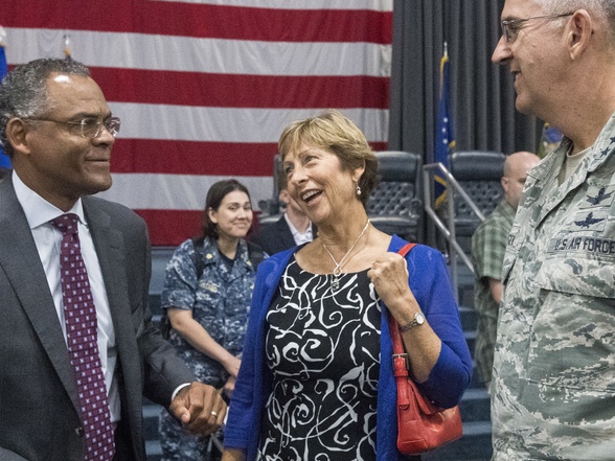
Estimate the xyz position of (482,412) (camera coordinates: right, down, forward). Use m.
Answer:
(0.97, 1.01, 5.36)

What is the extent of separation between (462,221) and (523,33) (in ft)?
20.0

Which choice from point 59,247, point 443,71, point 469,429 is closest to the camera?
point 59,247

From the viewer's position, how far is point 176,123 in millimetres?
8509

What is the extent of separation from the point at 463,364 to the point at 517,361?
0.73 m

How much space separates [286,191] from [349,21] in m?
4.80

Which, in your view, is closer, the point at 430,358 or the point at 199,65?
the point at 430,358

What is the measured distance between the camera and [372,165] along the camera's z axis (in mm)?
2288

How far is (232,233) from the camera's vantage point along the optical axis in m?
3.87

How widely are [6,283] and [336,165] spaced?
2.61 ft

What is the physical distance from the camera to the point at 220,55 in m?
8.60

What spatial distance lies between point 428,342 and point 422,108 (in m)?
7.07

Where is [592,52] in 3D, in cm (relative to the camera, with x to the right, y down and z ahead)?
(37, -23, 125)

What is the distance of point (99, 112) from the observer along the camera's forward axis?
185 cm

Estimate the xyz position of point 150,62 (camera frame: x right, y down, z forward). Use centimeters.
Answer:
(-139, -148, 844)

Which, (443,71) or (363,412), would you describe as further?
(443,71)

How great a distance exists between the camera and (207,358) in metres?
3.68

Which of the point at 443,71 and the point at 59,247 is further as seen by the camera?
the point at 443,71

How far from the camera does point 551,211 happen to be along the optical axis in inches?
51.3

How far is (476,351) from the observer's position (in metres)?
4.40

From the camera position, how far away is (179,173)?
8496 mm

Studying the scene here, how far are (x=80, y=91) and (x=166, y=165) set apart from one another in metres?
6.68

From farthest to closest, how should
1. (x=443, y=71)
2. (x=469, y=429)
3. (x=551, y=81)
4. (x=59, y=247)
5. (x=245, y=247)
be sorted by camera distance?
(x=443, y=71) > (x=469, y=429) > (x=245, y=247) > (x=59, y=247) > (x=551, y=81)
